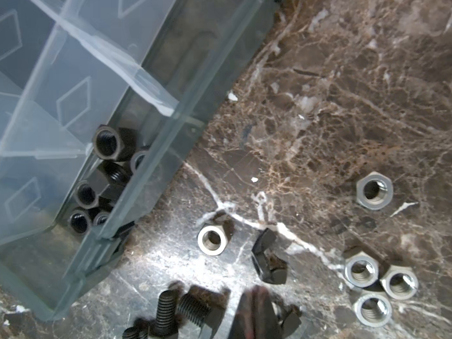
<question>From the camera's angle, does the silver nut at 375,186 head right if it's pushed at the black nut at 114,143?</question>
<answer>no</answer>
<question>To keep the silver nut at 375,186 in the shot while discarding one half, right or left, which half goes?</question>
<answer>left</answer>
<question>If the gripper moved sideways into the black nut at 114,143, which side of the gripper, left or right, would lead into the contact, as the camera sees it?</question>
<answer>left</answer>
